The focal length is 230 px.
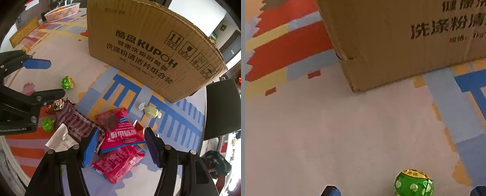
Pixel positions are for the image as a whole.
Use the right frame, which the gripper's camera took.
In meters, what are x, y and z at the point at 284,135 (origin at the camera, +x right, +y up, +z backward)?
(-0.072, -0.031, -0.191)

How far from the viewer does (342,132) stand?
0.181 meters

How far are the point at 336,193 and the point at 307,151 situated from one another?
0.257ft

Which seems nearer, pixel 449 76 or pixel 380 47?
pixel 380 47

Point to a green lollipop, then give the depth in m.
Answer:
(414,188), 0.124 m

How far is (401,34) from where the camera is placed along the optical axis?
0.491 feet

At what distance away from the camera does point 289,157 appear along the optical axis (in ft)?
0.588

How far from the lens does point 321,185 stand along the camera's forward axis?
16.0 cm

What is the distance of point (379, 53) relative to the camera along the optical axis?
160mm

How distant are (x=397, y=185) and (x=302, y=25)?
231 mm

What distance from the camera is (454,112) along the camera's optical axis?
0.170m

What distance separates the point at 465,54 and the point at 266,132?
18.9 centimetres

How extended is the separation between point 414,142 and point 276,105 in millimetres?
135

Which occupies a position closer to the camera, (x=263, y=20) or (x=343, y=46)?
(x=343, y=46)

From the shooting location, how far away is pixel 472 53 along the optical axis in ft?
0.596

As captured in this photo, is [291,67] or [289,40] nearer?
[291,67]

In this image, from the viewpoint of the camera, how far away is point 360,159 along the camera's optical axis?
0.165 meters

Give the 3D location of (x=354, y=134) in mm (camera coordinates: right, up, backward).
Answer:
(-9, -28, -177)
